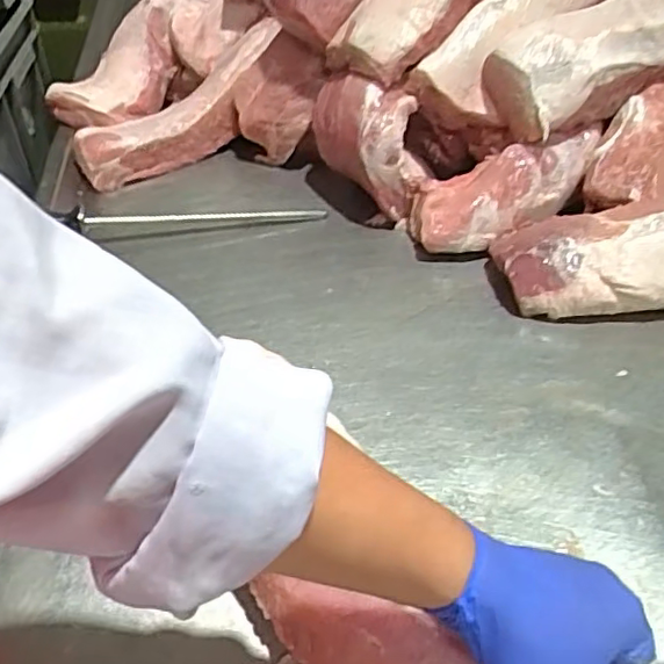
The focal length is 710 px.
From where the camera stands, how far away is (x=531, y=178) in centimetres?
82.2

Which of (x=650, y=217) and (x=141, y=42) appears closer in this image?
(x=650, y=217)

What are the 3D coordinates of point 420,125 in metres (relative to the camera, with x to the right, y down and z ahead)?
(0.125, -0.291, 0.996)

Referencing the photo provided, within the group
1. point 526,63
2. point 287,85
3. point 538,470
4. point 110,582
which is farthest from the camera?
point 287,85

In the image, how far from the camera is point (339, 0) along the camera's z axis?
0.91 m

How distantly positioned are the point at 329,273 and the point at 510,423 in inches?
11.43

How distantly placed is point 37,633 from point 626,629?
1.236 feet

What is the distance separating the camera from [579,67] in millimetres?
810

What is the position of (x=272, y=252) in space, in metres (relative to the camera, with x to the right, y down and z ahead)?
(-0.073, -0.097, 0.860)

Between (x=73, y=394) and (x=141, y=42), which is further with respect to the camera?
(x=141, y=42)

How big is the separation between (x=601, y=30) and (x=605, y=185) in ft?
0.59

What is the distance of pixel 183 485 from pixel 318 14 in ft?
2.54

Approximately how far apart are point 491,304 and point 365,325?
14.1cm

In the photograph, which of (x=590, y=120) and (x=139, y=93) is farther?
(x=139, y=93)

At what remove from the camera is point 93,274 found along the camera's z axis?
286 millimetres

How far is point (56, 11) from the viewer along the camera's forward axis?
8.005 ft

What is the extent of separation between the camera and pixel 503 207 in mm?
819

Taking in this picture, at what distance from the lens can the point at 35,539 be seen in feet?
1.01

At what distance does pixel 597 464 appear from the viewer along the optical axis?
59.7cm

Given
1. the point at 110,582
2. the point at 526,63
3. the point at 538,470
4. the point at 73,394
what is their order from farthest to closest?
1. the point at 526,63
2. the point at 538,470
3. the point at 110,582
4. the point at 73,394

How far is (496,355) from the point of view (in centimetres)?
70.4

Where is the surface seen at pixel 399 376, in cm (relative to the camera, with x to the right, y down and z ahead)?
(6.6, 4.4, 68.8)

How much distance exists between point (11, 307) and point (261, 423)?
104 mm
